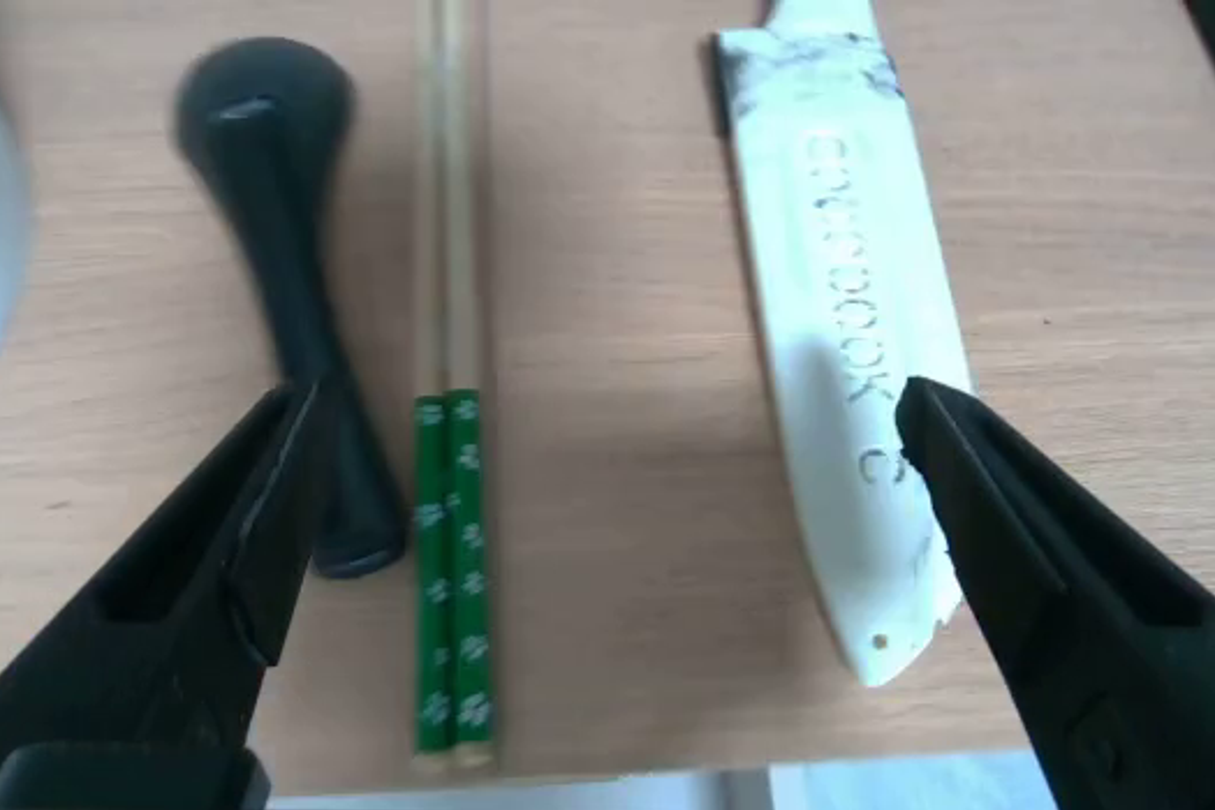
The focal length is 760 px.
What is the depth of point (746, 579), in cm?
16.3
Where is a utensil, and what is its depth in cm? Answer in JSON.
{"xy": [297, 302], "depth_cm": 17.1}
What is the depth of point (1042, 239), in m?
0.195
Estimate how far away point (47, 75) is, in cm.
20.5
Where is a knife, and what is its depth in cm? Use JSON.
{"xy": [838, 396], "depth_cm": 16.8}
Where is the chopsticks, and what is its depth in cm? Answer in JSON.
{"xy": [452, 464], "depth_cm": 16.5}
